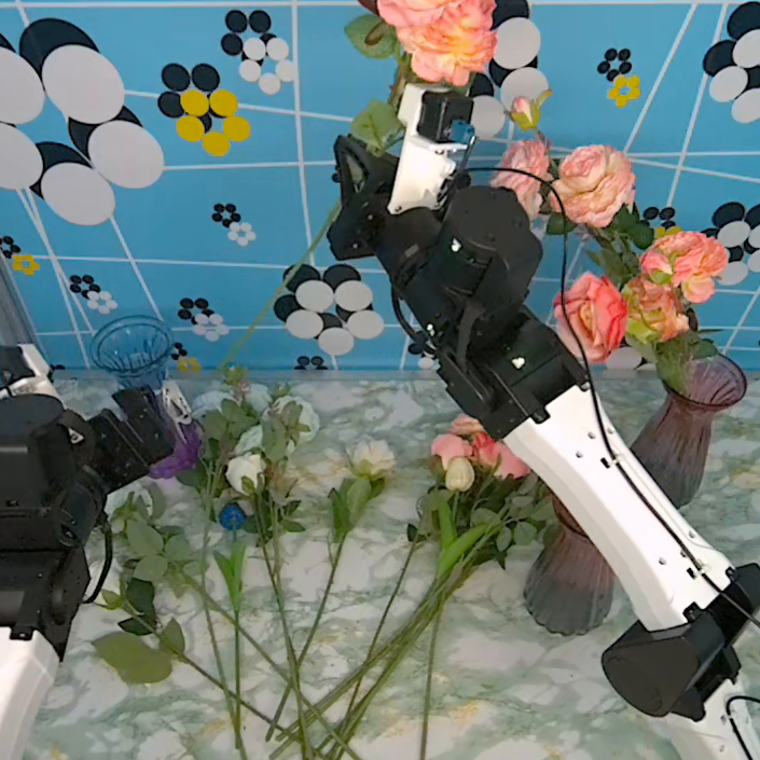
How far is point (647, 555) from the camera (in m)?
0.55
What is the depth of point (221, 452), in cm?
108.7
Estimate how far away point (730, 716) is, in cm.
61.6
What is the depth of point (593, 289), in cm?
69.2
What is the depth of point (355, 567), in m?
1.03
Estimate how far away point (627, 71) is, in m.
0.91
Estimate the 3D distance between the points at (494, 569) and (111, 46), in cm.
75.7
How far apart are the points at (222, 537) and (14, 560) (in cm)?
52.5
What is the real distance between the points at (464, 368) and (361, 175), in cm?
18.1
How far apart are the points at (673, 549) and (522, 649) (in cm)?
42.7
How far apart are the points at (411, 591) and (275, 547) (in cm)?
18.1
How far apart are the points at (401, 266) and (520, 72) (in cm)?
44.7
